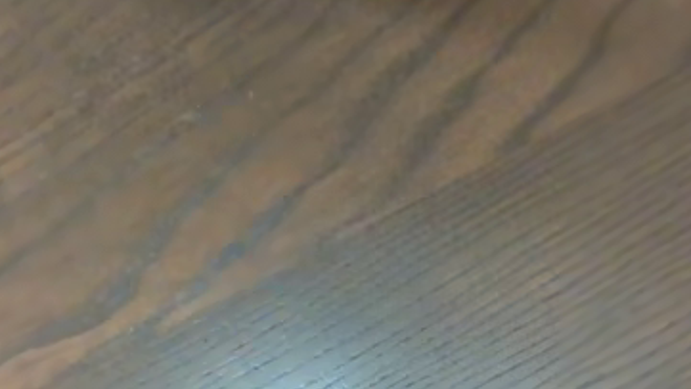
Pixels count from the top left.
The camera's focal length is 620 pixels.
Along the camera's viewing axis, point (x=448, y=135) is 22.1 cm out.
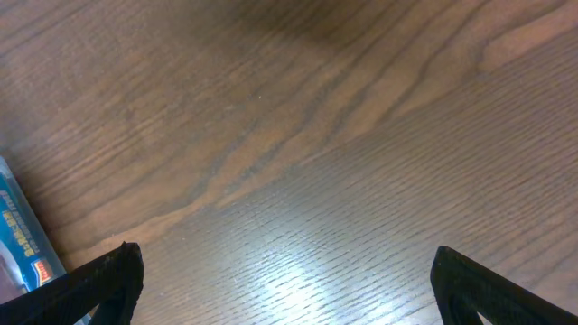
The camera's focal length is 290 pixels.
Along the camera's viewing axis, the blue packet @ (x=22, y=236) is 23.9 cm out.
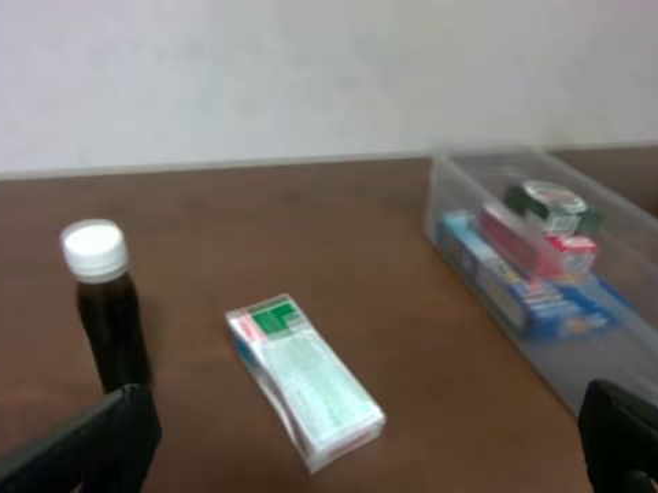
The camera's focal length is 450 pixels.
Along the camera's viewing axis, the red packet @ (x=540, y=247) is 30.4 cm out.
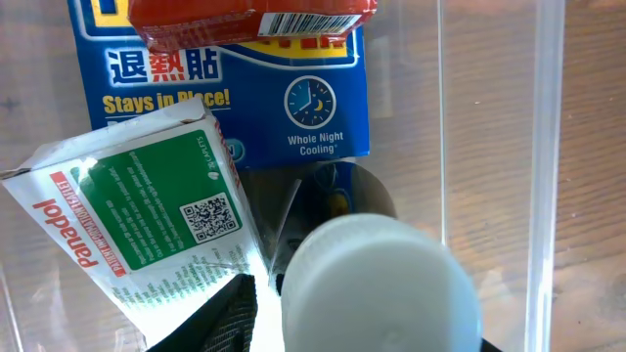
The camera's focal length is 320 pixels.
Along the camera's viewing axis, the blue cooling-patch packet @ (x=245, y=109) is 11.7 cm out.
